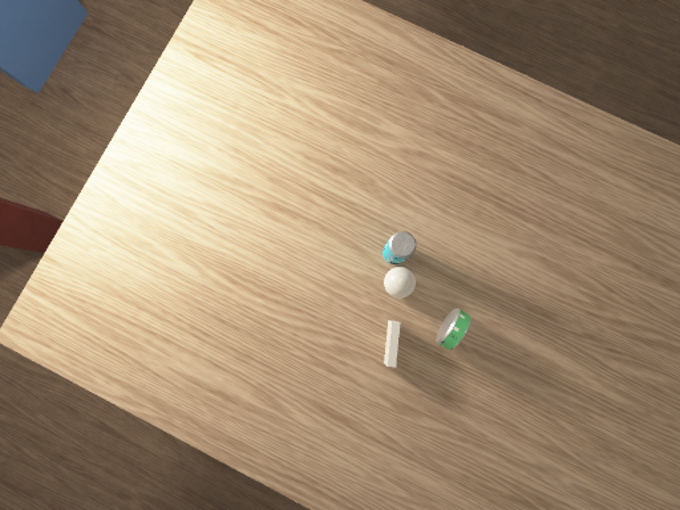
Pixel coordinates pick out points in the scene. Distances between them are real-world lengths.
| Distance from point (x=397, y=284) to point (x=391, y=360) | 15.4cm |
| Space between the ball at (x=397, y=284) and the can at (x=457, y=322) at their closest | 9.4cm |
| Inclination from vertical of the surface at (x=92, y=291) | 90 deg |
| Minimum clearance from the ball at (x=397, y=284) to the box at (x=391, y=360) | 5.0cm |
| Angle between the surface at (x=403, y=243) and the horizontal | 0 deg |
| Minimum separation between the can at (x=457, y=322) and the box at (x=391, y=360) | 8.1cm |
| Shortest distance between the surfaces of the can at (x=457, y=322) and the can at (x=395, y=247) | 14.6cm |
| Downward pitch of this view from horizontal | 83 deg |
